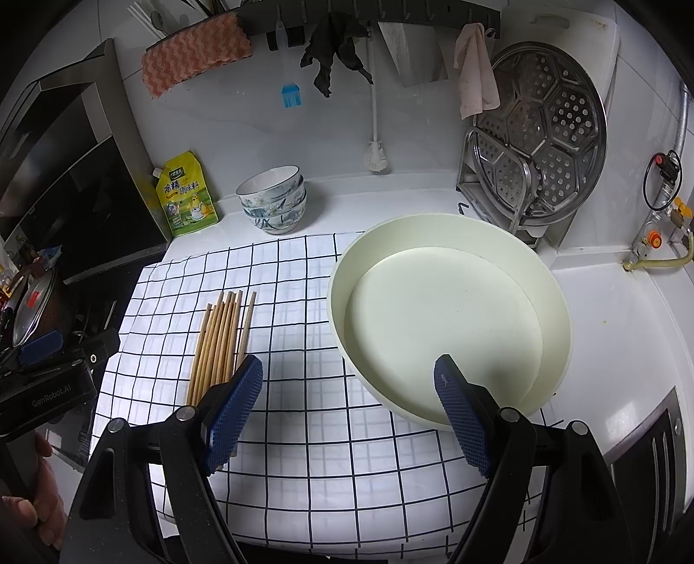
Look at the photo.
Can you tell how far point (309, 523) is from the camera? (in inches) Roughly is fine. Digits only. 8
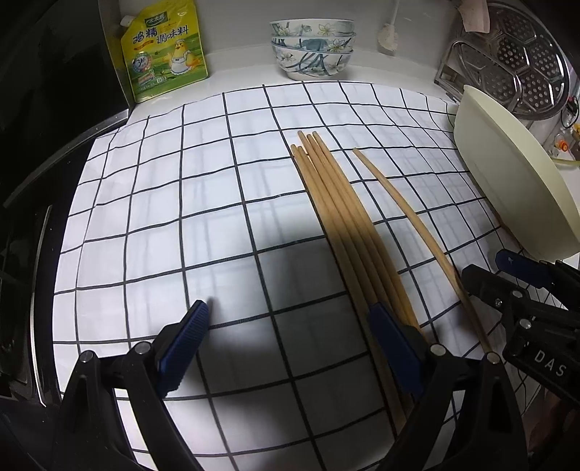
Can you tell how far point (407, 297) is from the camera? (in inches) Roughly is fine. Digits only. 5
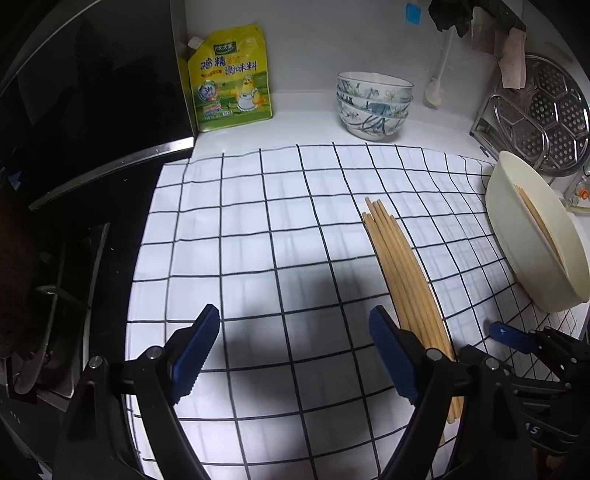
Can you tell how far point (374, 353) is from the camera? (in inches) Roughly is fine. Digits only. 6
